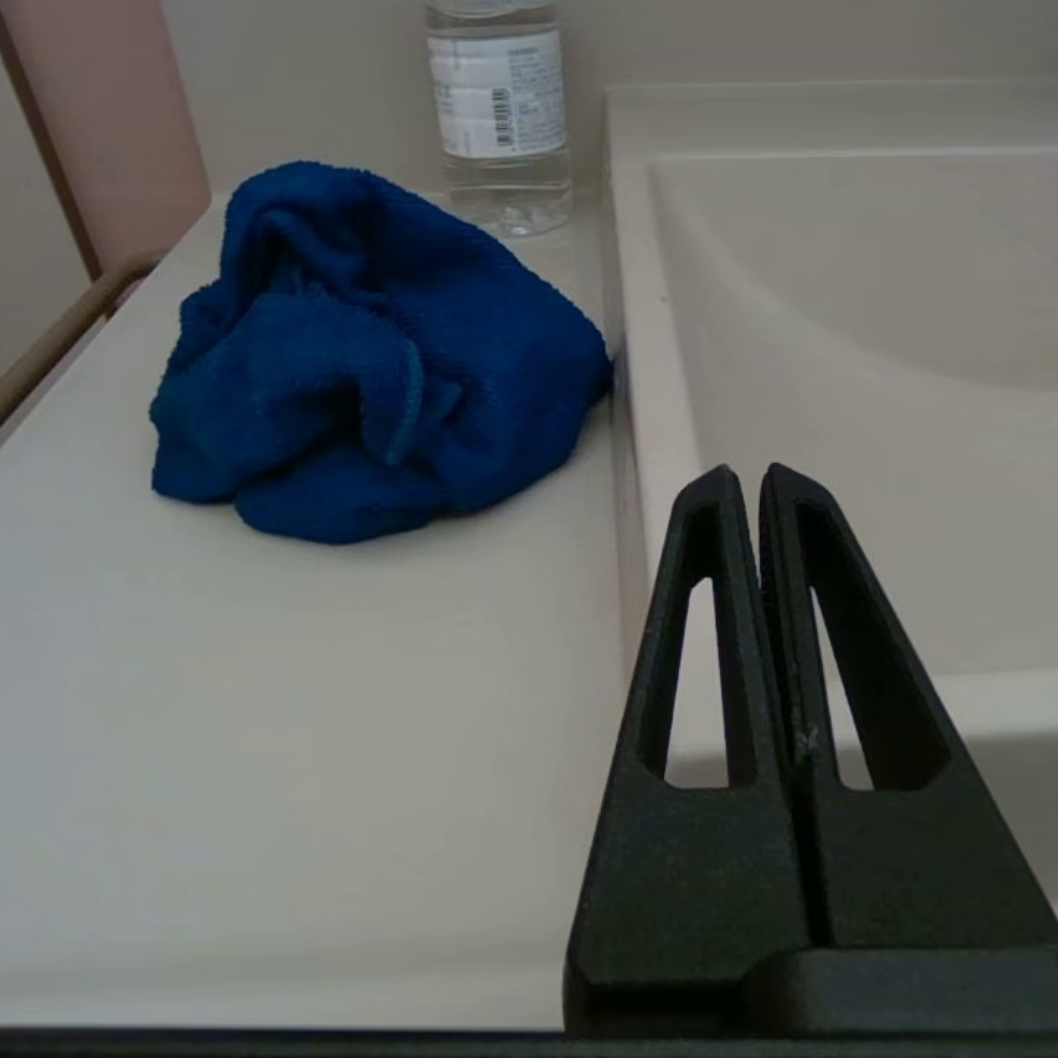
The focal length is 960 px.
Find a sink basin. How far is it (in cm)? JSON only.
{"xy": [1048, 560], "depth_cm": 39.2}
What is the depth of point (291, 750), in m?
0.239
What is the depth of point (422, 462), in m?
0.285
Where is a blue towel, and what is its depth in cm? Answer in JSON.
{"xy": [372, 359], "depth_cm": 25.9}
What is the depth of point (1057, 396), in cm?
48.9
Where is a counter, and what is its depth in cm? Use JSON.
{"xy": [91, 707], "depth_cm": 25.0}
